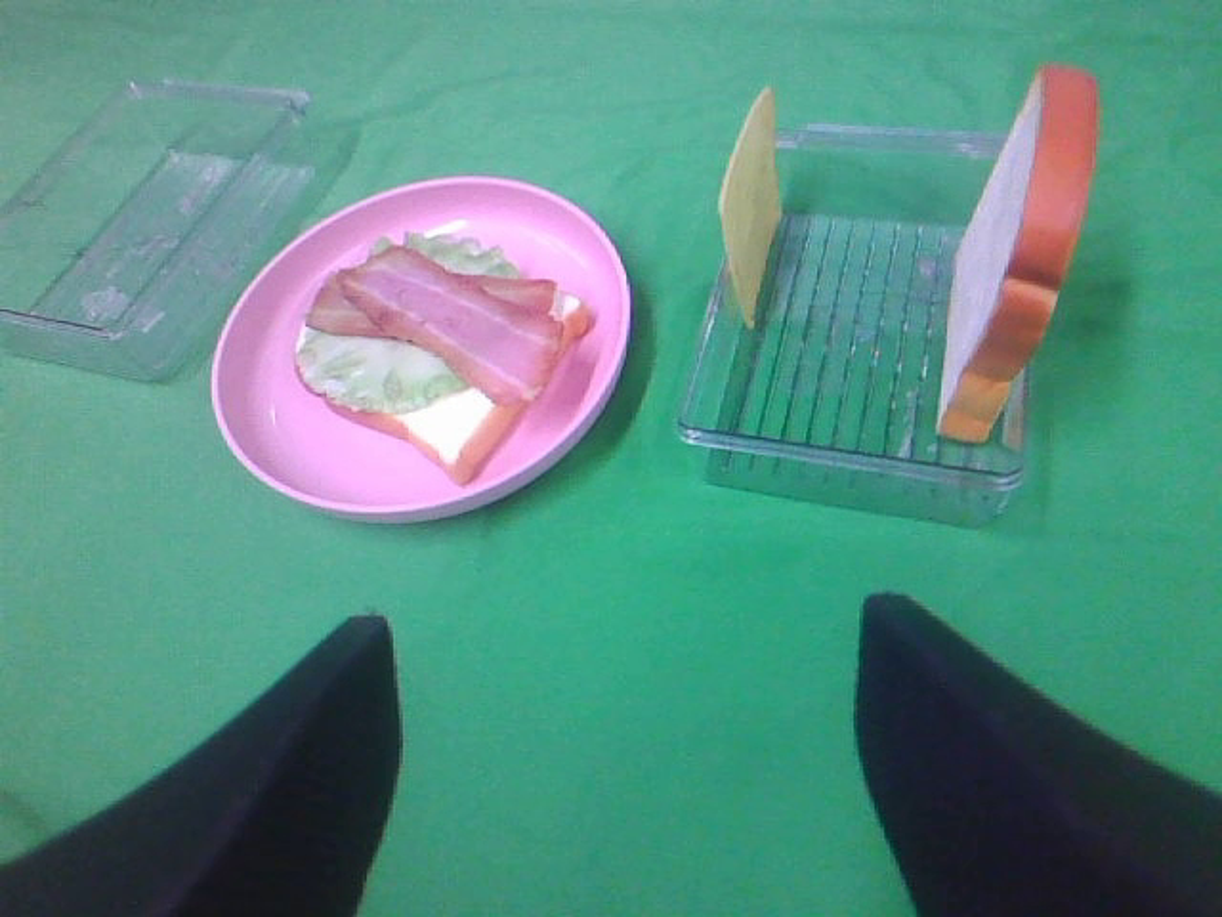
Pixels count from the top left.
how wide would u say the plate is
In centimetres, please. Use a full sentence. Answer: To fit around the plate, the fingers should spread 20.1 cm.
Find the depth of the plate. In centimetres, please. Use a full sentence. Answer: Looking through the camera, the plate is about 44.9 cm away.
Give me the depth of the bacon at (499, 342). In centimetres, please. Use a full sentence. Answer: The bacon at (499, 342) lies at roughly 44.3 cm from the camera.
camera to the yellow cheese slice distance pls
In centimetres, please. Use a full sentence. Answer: The yellow cheese slice appears at a camera distance of 44.7 cm.
